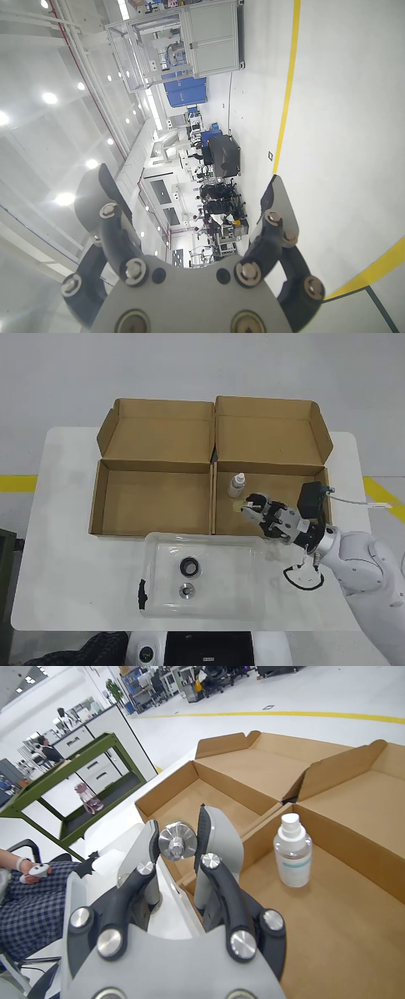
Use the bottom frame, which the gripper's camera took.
How far is the bottle at (293, 855) from where the picture was taken? -> 8.1 in.
distance the bottle at (293, 855) and the point at (314, 895) -> About 3.7 in apart.
For this image, determine the depth of the point at (103, 727). -> That's 60.3 in.
how about the point at (314, 895), is it farther than 20 in from the camera -> No
Give me the range from the camera to the point at (98, 773). -> It's roughly 65.3 in from the lens.
